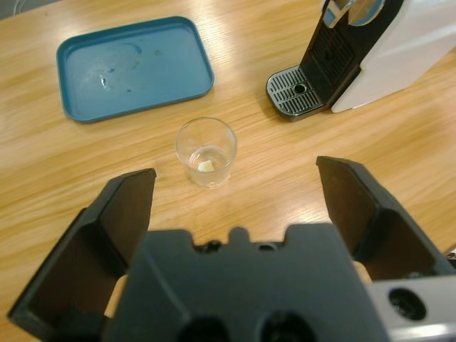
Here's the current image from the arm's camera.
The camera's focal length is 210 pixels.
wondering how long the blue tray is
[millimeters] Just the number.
242
